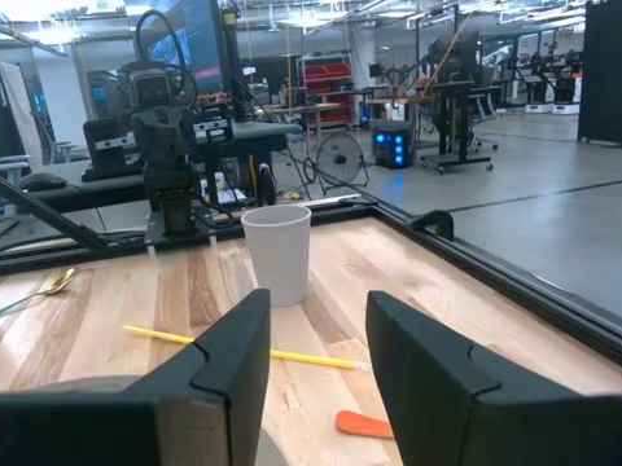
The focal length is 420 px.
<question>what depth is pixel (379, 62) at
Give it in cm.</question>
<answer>514.3 centimeters</answer>
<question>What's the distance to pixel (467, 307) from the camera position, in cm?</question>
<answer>47.9 centimeters</answer>
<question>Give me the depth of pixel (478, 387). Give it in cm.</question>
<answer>6.2 centimeters</answer>
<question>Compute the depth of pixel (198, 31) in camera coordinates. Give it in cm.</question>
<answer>99.5 centimeters</answer>
